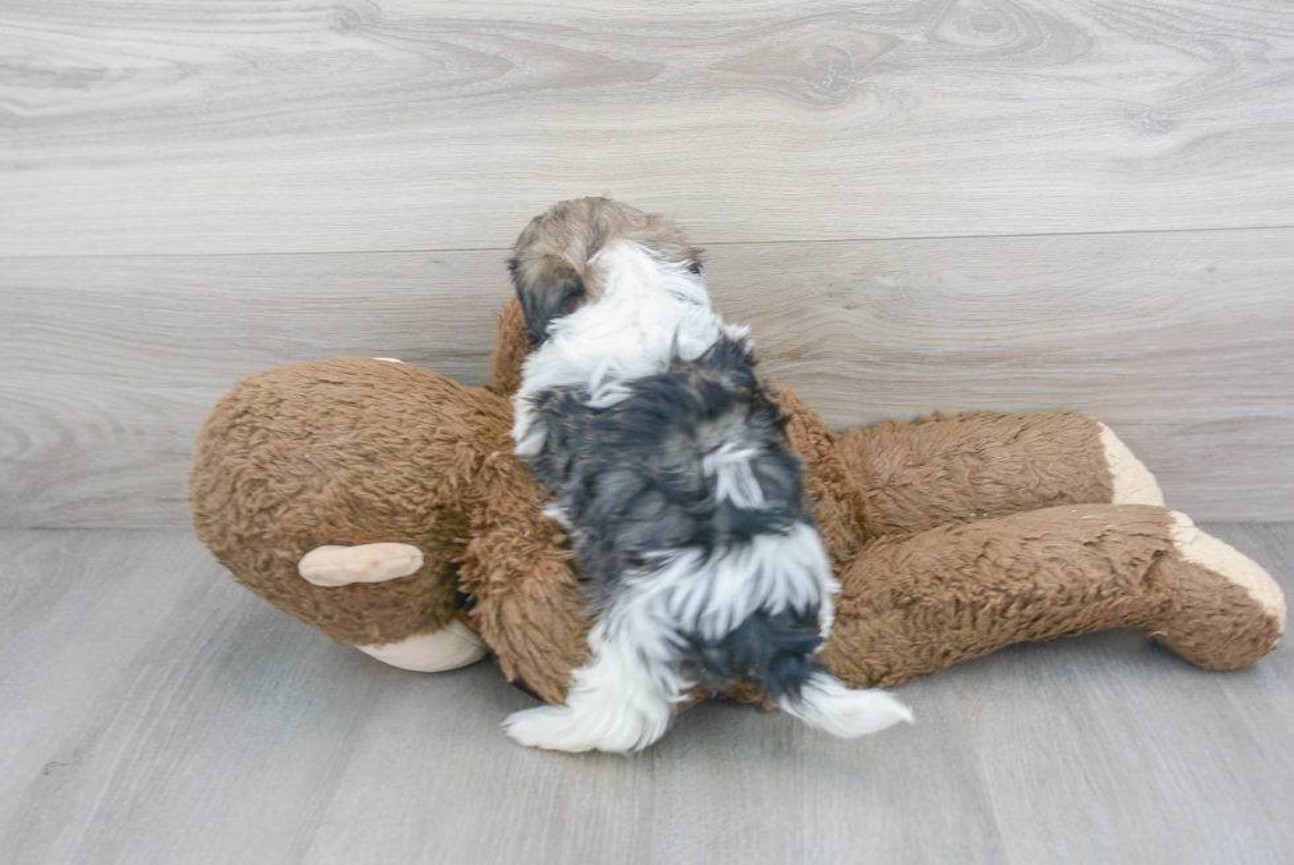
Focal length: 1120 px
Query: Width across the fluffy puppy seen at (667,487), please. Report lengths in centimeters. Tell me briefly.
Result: The fluffy puppy seen at (667,487) measures 13.3cm across.
